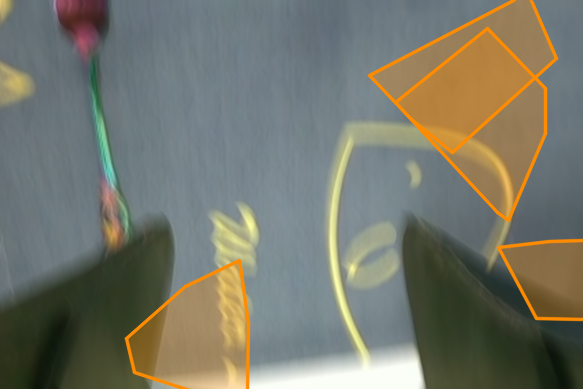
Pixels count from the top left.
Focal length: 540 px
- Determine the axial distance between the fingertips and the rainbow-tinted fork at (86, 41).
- The rainbow-tinted fork at (86, 41): 14 centimetres.
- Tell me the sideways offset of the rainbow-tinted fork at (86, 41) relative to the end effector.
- It's 10 centimetres to the left.
